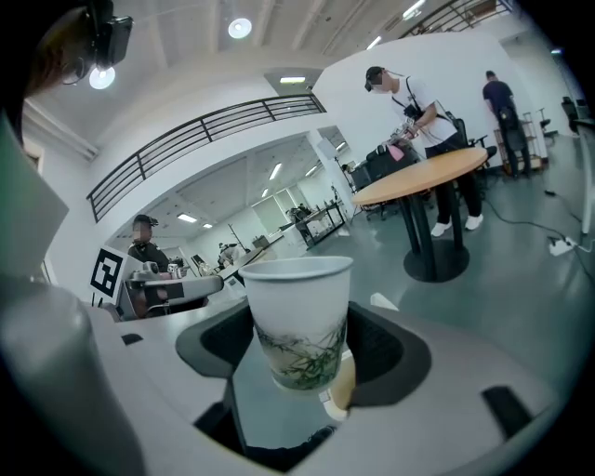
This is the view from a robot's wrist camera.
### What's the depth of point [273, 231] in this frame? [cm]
703.9 cm

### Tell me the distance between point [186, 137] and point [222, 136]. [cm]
75.7 cm

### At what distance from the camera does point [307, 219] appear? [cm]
295.6 cm

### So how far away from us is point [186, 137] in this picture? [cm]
201.3 cm

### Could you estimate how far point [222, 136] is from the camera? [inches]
91.0 in

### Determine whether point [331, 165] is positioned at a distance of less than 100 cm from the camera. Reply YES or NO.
NO

